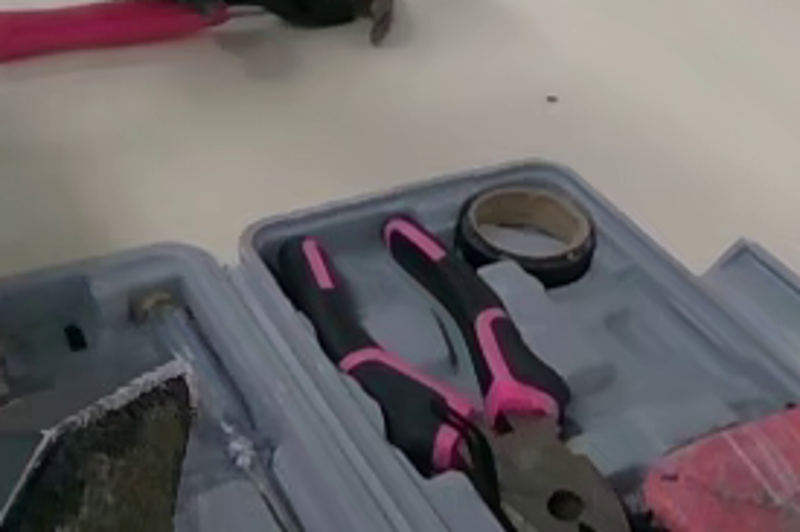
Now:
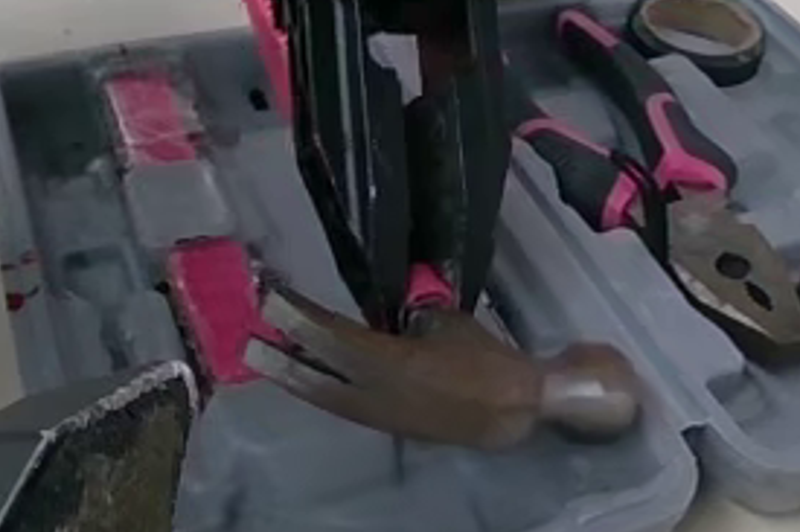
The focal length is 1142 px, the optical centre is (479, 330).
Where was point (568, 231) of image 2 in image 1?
[391, 484]
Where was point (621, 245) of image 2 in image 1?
[451, 492]
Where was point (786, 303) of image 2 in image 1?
out of view
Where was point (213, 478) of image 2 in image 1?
out of view
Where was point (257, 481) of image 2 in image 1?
out of view
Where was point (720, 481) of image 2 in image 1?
out of view
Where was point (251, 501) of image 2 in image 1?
out of view
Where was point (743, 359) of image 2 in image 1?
out of view
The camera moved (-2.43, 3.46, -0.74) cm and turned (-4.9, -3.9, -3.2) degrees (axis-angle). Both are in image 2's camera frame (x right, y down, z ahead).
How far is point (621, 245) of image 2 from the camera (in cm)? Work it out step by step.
In image 1: (451, 492)
Lens distortion: small
Without the rotation = (451, 492) rotated by (4.9, 3.9, 3.2) degrees = (522, 394)
Shift in y = 394 − 245 = 149 px
Pixels from centre = 394 − 330 = 64 px
Depth = (focal length × move down − pixels from centre × move ahead) ÷ shift = (1142 × 3.46 − 64 × (-0.74)) ÷ 149 = (3951.32 − (-47.36)) ÷ 149 = 3998.68 ÷ 149 = 26.8 cm
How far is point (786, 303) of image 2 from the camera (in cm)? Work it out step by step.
In image 1: out of view, so can't triangulate
Depth by eye ≈ 26.0 cm
